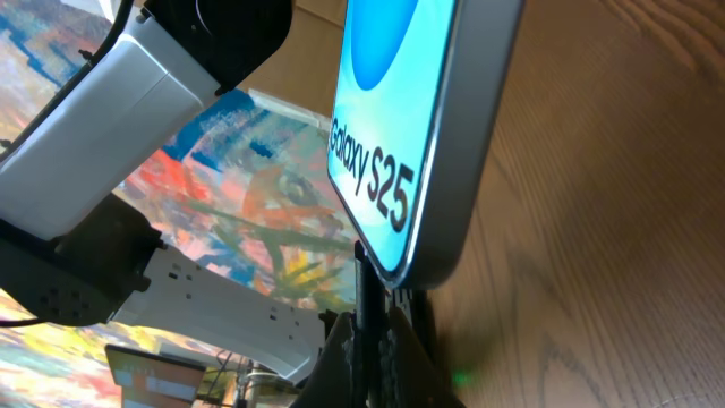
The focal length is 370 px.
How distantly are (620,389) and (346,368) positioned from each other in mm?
291

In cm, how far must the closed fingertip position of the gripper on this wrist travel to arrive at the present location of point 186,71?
17.4

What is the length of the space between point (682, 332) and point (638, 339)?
0.028 metres

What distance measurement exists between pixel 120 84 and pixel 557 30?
45.8 centimetres

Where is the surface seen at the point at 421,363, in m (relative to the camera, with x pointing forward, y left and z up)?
(0.067, -0.011, -0.029)

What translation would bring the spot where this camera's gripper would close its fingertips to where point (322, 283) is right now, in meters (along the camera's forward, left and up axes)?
(1.235, 0.133, -0.261)

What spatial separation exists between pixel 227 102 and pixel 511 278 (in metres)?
0.698

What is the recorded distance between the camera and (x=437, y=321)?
485 millimetres

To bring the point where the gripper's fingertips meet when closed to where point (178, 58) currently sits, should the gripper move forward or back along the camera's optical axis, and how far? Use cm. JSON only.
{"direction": "forward", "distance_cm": 9.9}

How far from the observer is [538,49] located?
0.456 meters

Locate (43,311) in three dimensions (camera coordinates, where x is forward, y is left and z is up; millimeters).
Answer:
(268, 232, -80)

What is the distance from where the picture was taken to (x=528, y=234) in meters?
0.384

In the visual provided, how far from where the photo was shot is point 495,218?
17.31 inches

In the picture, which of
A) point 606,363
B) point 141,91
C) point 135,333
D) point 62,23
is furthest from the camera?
point 135,333

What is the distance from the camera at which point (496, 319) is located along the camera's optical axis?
15.37 inches

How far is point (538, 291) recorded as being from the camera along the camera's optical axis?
350 millimetres

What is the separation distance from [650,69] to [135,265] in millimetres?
471

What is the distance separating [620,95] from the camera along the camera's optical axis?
0.332m

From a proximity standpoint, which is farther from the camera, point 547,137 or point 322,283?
point 322,283

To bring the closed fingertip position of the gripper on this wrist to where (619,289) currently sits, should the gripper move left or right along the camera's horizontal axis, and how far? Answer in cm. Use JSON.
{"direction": "right", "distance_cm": 20.2}

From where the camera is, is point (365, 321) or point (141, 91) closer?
point (365, 321)

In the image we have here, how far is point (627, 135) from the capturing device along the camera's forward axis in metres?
0.314

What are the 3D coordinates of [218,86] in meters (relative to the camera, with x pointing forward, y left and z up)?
(0.210, 0.081, 0.066)

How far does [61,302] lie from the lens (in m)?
0.270

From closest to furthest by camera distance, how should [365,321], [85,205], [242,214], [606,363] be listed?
[365,321] < [85,205] < [606,363] < [242,214]

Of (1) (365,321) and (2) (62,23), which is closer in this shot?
(1) (365,321)

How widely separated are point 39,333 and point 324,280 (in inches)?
53.00
